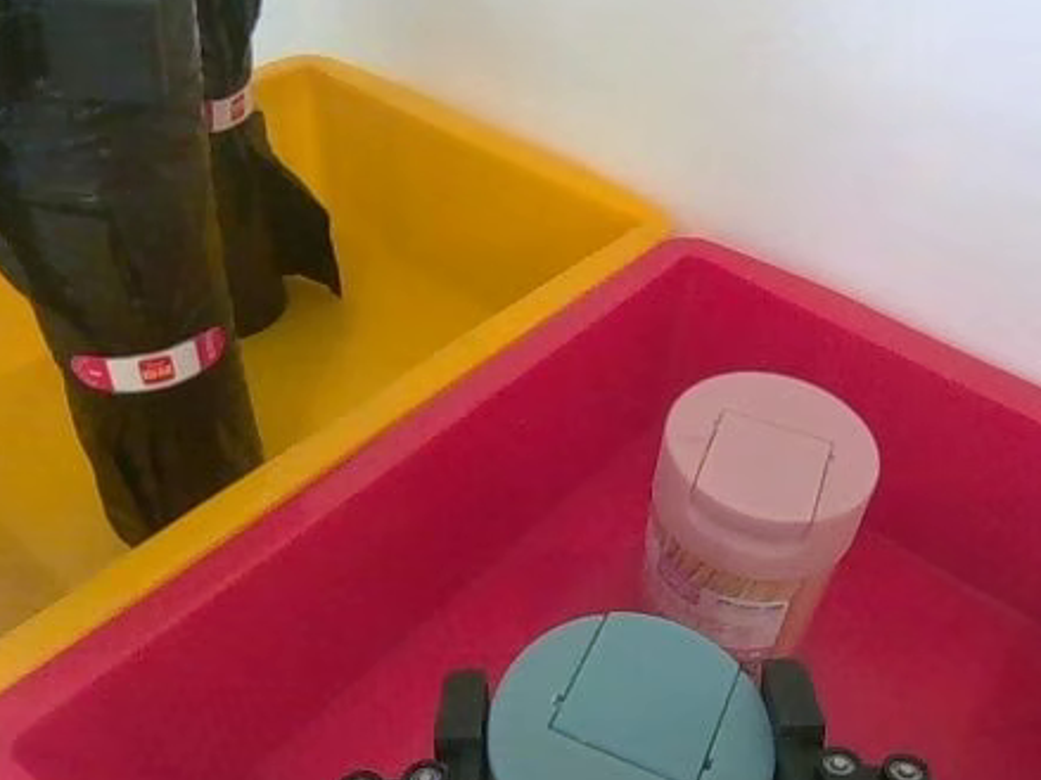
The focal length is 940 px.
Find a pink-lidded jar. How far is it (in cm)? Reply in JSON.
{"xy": [757, 506], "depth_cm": 20.0}
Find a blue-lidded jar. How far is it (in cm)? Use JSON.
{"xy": [629, 743], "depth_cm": 15.0}
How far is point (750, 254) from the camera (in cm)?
30.4
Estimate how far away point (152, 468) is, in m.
0.24
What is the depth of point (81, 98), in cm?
17.0
